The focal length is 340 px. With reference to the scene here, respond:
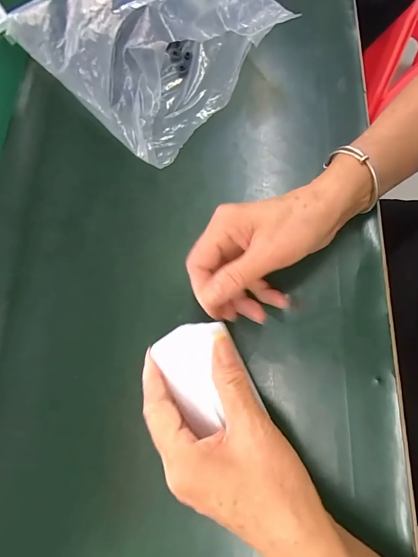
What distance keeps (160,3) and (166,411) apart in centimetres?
30.5

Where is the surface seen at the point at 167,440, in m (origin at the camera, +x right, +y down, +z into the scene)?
(-0.025, 0.095, 0.215)

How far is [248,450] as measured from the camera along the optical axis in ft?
0.675

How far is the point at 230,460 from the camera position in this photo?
20.6 cm

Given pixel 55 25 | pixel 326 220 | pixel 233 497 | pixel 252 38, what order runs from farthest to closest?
pixel 55 25 → pixel 252 38 → pixel 326 220 → pixel 233 497

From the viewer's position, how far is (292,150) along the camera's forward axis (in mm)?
330

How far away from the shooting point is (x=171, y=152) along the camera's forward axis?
1.093 feet

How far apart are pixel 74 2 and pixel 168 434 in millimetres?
387

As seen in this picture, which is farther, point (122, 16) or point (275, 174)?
point (275, 174)

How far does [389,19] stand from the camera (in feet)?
2.288

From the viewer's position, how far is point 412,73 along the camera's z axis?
1.010 m

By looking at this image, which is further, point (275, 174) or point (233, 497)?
point (275, 174)

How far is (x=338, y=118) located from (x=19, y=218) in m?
0.341

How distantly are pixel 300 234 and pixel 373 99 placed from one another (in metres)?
0.992

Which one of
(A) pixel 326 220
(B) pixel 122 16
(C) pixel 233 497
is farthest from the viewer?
(B) pixel 122 16

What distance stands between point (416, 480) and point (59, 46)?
1.834ft

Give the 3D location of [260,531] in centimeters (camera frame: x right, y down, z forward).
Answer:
(2.8, 13.2, 19.3)

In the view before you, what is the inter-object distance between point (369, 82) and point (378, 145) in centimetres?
84.3

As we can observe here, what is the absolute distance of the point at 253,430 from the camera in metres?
0.210

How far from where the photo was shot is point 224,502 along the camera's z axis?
0.655ft

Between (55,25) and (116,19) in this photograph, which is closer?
(116,19)

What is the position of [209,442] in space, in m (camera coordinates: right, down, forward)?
(0.001, 0.097, 0.215)

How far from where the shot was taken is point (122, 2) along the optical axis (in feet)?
0.852
